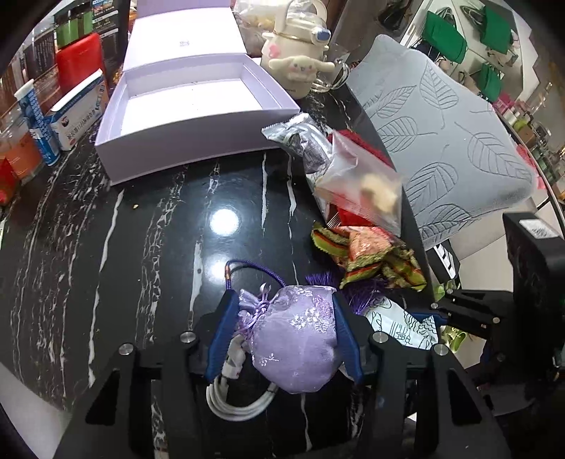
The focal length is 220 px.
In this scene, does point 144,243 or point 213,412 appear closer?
point 213,412

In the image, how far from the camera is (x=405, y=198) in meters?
0.281

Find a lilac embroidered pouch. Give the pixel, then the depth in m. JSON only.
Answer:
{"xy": [295, 339], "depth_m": 0.099}

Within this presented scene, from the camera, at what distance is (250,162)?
23.3 cm

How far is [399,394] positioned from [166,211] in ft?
0.697

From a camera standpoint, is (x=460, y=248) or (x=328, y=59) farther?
(x=460, y=248)

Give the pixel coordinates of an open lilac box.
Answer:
(190, 116)

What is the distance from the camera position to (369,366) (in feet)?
0.206

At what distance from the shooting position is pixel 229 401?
0.128 m

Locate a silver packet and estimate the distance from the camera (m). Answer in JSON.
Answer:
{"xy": [303, 141], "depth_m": 0.187}

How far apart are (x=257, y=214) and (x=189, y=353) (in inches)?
6.05

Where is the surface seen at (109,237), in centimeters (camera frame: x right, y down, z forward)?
(-16.2, -0.2, 15.8)

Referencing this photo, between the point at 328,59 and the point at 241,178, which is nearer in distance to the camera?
the point at 241,178

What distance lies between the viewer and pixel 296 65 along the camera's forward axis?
23.4 cm

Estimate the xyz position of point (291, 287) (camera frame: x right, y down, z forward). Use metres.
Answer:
(0.006, 0.028, 0.122)

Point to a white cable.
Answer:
(238,413)

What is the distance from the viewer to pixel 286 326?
10.2cm

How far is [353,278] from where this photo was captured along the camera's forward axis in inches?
5.80

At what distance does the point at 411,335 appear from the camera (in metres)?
0.127

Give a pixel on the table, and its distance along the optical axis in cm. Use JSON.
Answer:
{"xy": [141, 247], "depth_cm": 16.3}

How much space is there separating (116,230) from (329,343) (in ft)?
0.664

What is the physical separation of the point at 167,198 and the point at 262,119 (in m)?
0.127

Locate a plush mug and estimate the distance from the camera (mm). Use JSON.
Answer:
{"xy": [300, 67], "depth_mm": 237}
